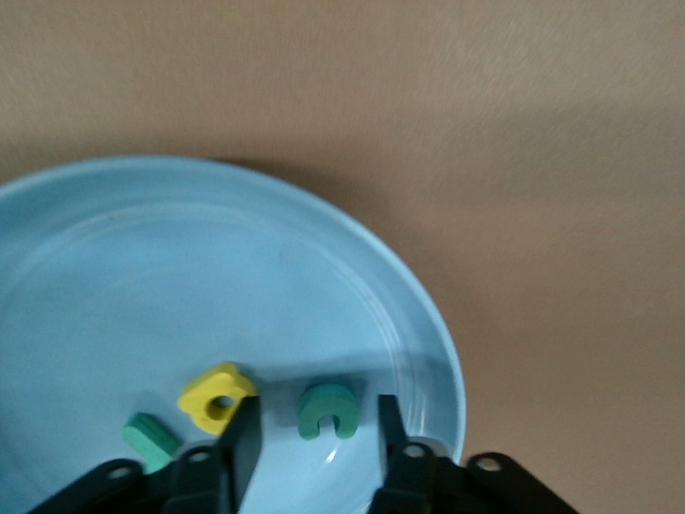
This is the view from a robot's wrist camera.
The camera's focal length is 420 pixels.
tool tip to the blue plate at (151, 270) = 3.3 in
